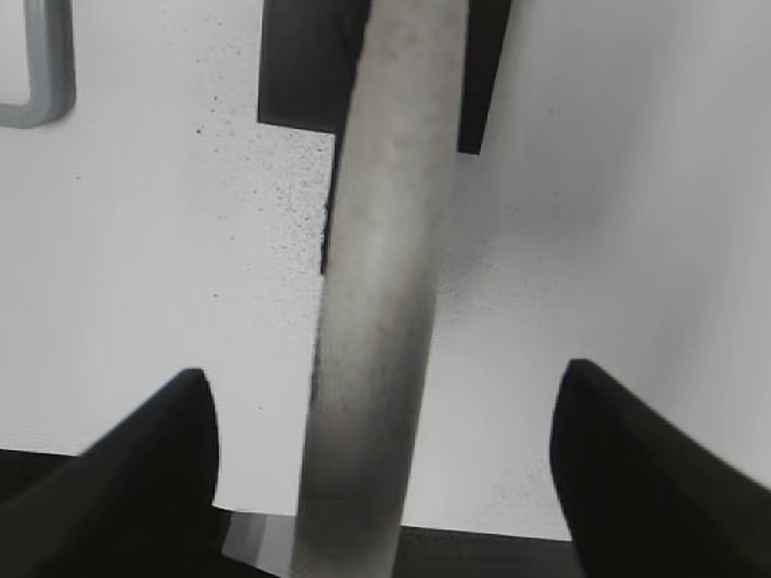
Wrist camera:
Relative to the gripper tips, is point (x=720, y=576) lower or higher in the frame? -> lower
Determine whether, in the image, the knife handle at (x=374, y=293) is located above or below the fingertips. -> above
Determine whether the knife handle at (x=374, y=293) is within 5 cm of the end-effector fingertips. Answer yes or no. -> yes
